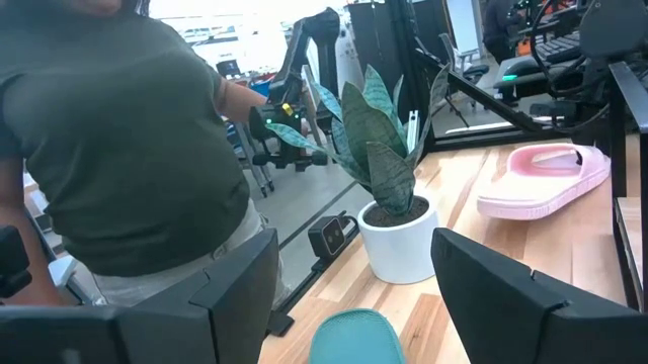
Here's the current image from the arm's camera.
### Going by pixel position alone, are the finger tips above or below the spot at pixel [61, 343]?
above

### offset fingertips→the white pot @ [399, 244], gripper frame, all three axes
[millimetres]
70 to the right / 133 down / 218 forward

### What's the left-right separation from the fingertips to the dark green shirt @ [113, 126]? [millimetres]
289 to the left

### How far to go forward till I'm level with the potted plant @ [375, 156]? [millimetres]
215

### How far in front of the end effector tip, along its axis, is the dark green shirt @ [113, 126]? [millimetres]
331

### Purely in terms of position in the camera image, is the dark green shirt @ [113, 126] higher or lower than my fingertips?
higher

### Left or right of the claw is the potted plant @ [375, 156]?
right

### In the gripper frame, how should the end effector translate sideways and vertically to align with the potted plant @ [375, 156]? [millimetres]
38 to the right / 32 down

